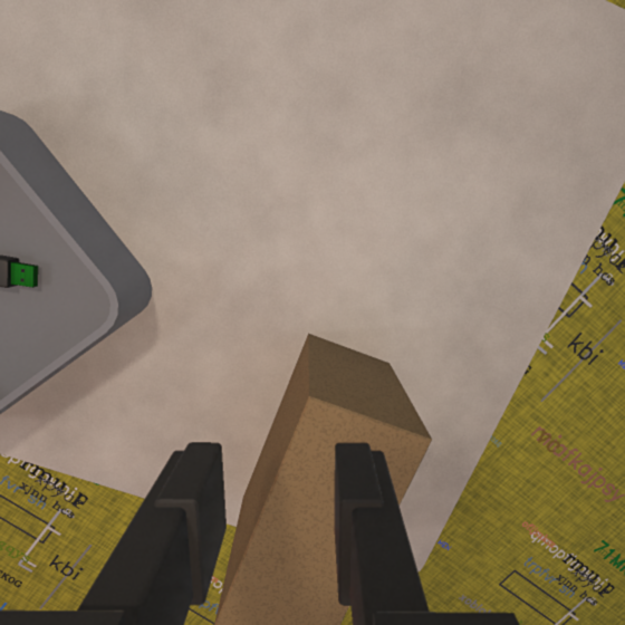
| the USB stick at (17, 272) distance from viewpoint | 0.23 meters |
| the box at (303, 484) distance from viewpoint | 0.17 meters |
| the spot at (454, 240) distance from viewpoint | 0.24 meters |
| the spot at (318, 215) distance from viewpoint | 0.23 meters |
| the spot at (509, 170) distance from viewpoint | 0.23 meters |
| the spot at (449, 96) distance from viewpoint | 0.22 meters |
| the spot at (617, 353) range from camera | 0.25 meters |
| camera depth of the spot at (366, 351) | 0.25 meters |
